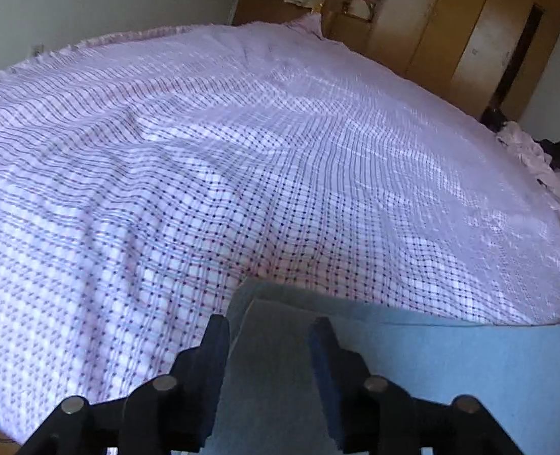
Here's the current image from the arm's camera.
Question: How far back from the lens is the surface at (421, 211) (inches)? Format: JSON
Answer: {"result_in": 11.8}

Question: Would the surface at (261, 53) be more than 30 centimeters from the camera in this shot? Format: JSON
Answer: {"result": true}

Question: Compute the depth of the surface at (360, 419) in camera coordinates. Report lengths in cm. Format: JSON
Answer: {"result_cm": 6.5}

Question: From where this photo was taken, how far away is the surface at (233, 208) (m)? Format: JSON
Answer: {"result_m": 0.197}

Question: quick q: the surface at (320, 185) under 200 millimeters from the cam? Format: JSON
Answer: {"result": false}

